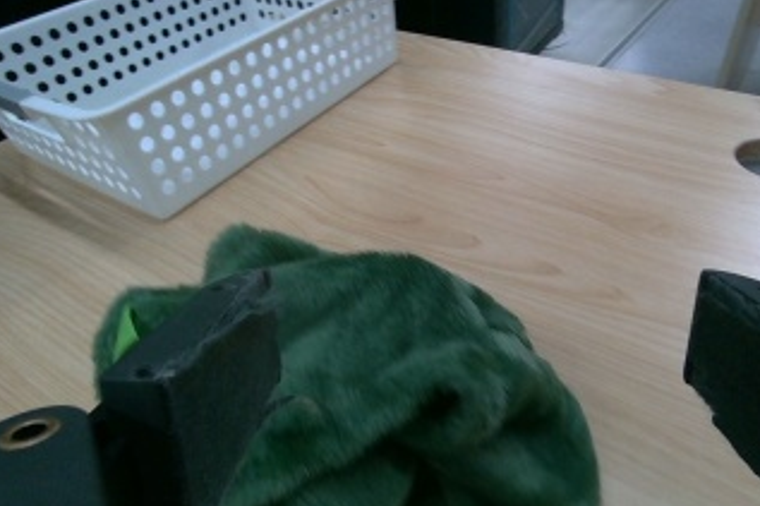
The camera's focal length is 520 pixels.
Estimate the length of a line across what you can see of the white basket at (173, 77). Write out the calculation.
Actual size ≈ 31.1 cm
Edge pixels: (18, 145), (394, 14)
Size in pixels = sqrt((394 - 18)^2 + (145 - 14)^2) = 398 px
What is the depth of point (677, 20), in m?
2.156
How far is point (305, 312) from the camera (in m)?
0.200
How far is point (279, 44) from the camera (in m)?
0.366
